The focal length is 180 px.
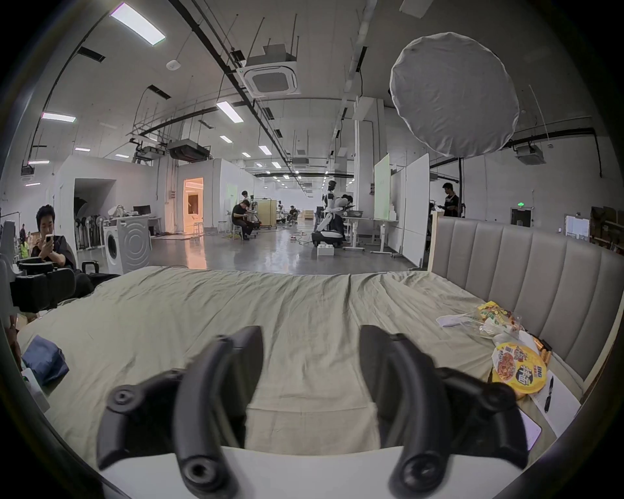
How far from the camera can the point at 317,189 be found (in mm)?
7274

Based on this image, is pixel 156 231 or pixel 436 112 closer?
pixel 436 112

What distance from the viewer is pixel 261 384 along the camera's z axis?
303mm

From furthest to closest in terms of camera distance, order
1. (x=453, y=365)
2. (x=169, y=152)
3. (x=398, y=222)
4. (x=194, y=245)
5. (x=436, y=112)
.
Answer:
(x=169, y=152) > (x=194, y=245) > (x=398, y=222) > (x=436, y=112) > (x=453, y=365)

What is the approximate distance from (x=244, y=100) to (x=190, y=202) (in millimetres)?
4935

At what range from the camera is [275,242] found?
190.22 inches

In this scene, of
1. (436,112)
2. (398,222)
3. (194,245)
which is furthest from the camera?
(194,245)

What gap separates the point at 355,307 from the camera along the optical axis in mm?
642

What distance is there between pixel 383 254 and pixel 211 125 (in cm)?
762.5

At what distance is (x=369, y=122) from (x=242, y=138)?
16.606ft

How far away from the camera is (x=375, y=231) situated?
213.50 inches

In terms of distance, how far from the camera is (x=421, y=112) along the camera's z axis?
0.780 meters

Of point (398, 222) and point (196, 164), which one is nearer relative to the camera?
point (398, 222)

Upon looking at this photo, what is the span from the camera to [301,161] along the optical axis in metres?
7.286

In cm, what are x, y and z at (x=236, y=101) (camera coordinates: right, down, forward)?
(-195.6, -382.2, 348.8)

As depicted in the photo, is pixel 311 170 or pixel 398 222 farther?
pixel 311 170

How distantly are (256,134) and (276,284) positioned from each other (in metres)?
7.526

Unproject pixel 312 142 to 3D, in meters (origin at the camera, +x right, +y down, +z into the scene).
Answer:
(0.026, -4.644, 7.121)

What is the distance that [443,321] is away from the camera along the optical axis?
0.485 meters

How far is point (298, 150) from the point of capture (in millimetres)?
7384

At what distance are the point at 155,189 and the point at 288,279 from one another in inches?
315.54

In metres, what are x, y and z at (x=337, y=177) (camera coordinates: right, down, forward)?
(1.034, -2.906, 7.042)

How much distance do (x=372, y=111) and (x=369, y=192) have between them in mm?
3039
